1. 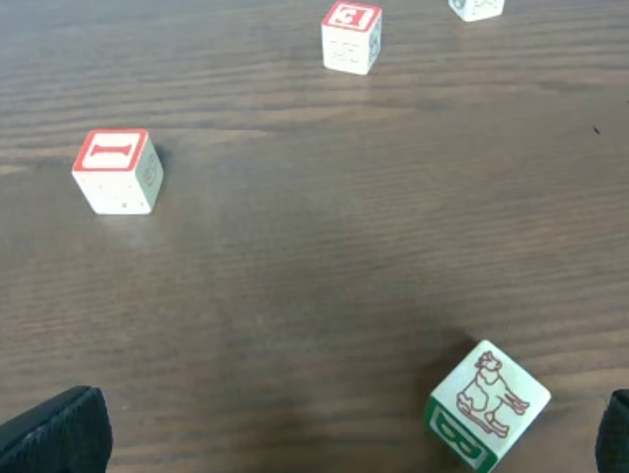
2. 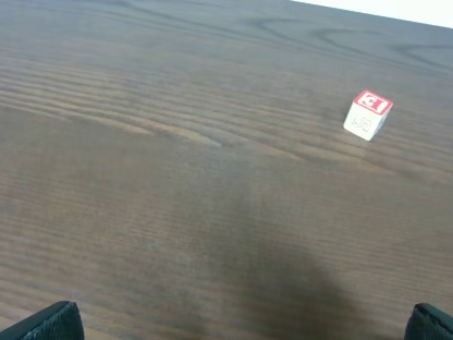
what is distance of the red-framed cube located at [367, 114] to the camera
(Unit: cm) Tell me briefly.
In camera coordinates, the red-framed cube located at [367, 114] has a depth of 32.3 cm.

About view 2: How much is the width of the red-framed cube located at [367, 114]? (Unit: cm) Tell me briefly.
To grasp the red-framed cube located at [367, 114], the gripper must open about 3.1 cm.

